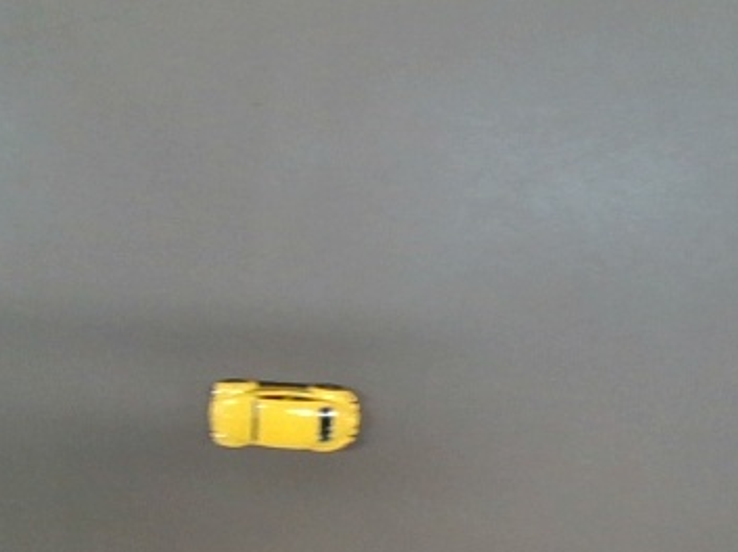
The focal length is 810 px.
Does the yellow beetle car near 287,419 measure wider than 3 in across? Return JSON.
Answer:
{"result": false}
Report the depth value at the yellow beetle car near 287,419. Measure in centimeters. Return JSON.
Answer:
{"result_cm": 56.8}
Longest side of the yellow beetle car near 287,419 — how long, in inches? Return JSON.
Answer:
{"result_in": 4.3}
